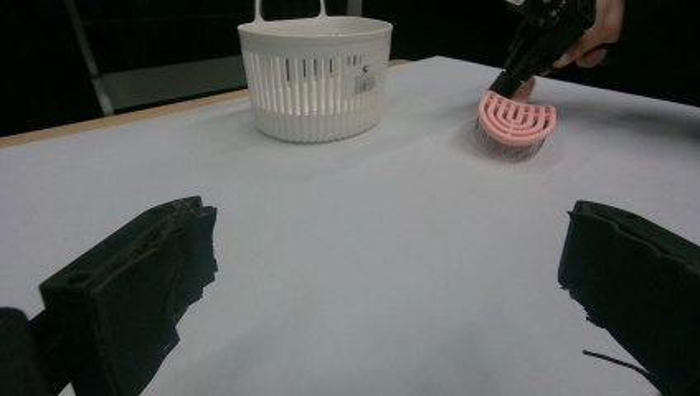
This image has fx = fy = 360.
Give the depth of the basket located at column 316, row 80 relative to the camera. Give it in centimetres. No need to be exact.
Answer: About 32 cm
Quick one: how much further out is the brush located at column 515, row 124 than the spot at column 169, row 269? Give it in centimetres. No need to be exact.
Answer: About 27 cm
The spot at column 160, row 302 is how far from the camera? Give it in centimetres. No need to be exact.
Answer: About 7 cm
